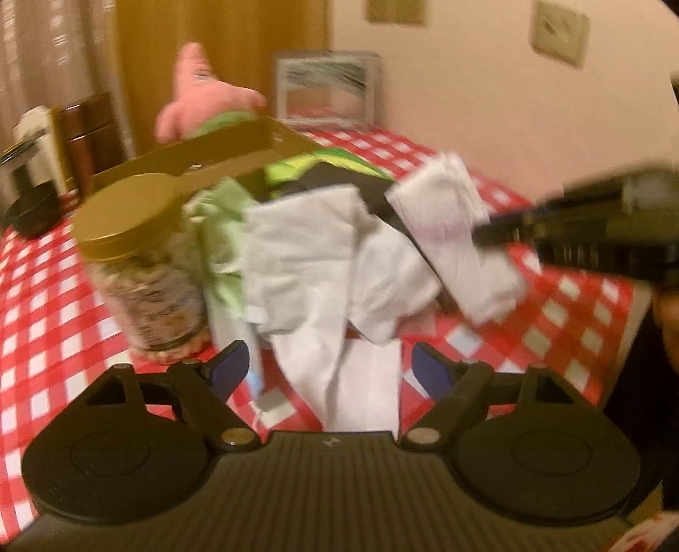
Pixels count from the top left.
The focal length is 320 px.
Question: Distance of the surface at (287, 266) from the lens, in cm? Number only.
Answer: 22.7

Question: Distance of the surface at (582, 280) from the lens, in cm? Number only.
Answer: 30.0

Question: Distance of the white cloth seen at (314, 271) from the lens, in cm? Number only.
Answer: 23.2

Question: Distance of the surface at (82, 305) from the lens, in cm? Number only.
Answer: 28.0

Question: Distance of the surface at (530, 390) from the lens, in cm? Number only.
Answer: 7.0

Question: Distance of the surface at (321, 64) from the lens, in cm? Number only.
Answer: 54.8

